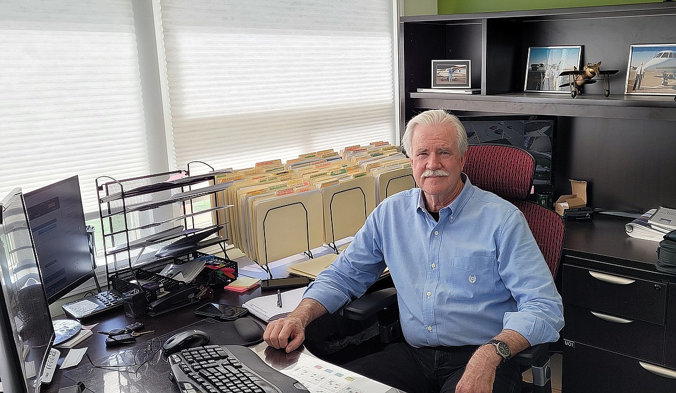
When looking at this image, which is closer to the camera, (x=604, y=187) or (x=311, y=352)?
(x=311, y=352)

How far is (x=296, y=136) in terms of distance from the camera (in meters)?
2.87

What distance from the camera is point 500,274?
1.79 meters

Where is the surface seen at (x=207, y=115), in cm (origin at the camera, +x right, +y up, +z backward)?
(-57, 35, -252)

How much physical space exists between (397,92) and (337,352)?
1.84 metres

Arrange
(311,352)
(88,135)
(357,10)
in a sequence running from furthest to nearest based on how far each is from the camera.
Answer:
1. (357,10)
2. (88,135)
3. (311,352)

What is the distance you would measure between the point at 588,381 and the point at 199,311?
63.6 inches

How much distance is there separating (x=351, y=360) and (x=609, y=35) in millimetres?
1999

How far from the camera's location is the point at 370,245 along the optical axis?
6.69ft

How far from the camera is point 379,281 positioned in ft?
7.03

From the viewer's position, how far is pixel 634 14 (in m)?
2.66

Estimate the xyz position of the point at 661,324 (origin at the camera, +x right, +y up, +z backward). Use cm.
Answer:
(120, -47, -214)

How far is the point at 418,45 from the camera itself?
325 centimetres

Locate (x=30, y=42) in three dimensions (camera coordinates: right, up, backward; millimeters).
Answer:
(-1056, 527, -1982)

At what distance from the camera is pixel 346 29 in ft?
10.0

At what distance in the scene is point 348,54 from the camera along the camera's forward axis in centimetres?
309

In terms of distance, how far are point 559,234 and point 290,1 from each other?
64.8 inches

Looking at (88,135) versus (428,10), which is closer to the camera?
(88,135)

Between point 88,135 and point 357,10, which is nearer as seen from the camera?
point 88,135

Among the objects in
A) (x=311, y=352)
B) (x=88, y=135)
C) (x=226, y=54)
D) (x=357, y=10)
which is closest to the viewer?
(x=311, y=352)

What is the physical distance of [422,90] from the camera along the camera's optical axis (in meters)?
3.22

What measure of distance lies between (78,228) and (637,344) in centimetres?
207

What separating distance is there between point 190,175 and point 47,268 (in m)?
0.83
